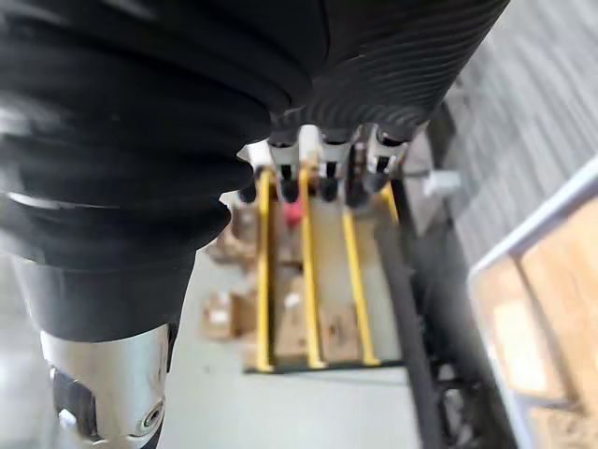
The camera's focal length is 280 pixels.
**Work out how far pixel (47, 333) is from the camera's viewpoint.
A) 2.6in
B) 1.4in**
A

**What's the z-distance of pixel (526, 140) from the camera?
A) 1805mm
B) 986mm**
B

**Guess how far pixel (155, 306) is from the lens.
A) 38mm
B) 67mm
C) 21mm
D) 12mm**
B

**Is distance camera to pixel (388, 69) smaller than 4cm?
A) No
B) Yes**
A

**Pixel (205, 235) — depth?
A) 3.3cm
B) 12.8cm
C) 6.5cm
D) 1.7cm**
C

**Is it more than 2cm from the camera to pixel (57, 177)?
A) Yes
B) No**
A

